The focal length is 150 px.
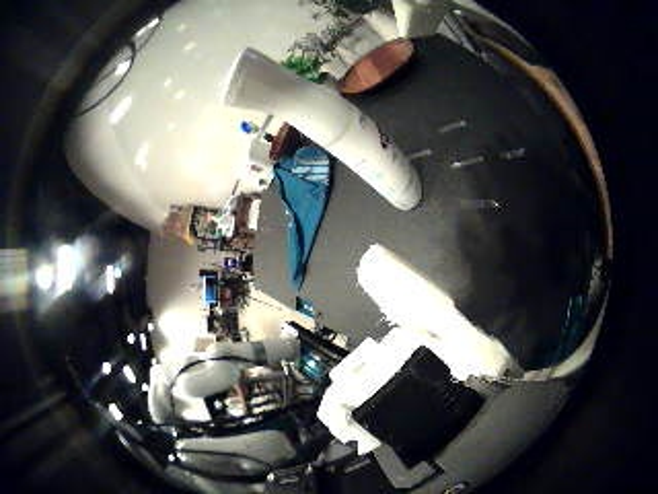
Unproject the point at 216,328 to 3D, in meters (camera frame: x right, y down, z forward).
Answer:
(-3.797, 2.937, 4.227)

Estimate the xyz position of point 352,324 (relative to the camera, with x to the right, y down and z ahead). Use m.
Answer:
(0.049, 0.152, 0.270)

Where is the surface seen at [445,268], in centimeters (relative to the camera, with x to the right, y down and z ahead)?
(15.3, 3.2, 16.8)

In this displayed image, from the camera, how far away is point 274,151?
63.6 centimetres

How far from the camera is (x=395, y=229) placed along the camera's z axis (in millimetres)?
235

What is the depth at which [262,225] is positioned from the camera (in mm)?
820

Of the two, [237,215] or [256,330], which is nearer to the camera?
[237,215]

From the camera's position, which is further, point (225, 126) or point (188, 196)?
point (188, 196)

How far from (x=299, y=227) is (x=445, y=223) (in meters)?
0.373

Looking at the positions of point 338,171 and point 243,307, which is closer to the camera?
point 338,171

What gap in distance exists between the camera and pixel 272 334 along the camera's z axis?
237.4cm

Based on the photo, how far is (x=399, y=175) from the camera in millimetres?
163

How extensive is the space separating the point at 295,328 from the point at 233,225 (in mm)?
1312

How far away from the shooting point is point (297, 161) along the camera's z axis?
0.409 m

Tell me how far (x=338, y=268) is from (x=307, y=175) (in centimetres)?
27.3

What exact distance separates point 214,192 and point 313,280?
194.9 centimetres

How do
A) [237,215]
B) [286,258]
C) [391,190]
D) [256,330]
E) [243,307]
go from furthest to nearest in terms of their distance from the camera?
[243,307], [256,330], [237,215], [286,258], [391,190]

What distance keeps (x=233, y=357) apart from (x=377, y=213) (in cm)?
56.3

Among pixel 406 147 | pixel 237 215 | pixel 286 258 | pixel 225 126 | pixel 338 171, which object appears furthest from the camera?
pixel 237 215

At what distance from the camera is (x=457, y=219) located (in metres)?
0.161

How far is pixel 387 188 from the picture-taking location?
0.175 metres

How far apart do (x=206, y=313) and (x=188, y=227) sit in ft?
13.828

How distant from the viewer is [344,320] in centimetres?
28.6
